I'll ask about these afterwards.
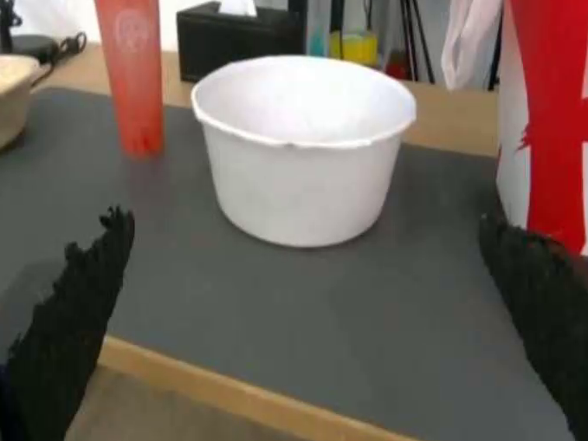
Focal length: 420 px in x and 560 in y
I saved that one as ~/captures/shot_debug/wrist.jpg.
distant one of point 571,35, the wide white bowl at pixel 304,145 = the wide white bowl at pixel 304,145
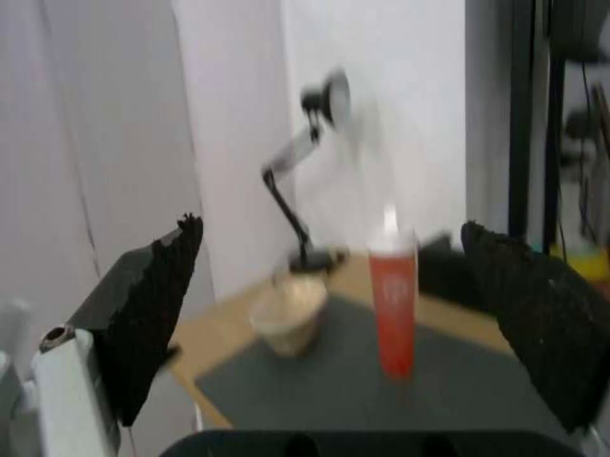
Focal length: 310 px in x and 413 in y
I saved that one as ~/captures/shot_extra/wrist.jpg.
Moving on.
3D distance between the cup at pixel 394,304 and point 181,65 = 0.992 meters
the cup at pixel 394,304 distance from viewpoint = 0.496 meters
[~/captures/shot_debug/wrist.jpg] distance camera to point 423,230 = 0.461 meters
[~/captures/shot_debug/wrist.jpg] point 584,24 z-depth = 0.256 meters
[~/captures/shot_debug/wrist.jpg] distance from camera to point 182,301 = 0.359 meters
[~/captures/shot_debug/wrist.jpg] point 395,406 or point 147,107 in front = point 395,406
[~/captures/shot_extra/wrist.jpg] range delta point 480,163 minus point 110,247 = -0.154 meters
